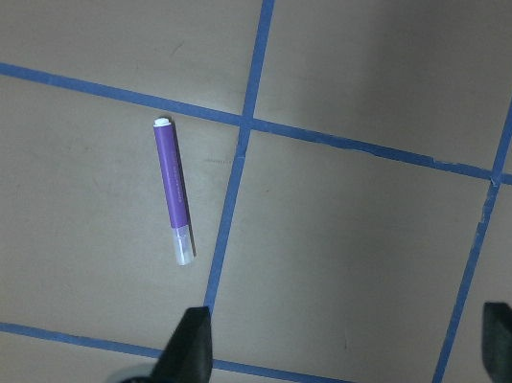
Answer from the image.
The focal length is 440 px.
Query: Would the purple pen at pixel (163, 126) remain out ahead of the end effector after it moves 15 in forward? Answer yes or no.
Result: no
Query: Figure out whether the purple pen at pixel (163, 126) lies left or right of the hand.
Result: For the purple pen at pixel (163, 126), it's left.
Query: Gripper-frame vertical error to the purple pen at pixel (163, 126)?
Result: Go 2.2 in up.
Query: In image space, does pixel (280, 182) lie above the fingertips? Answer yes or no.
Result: Yes.
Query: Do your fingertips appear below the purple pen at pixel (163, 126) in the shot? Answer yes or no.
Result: Yes.
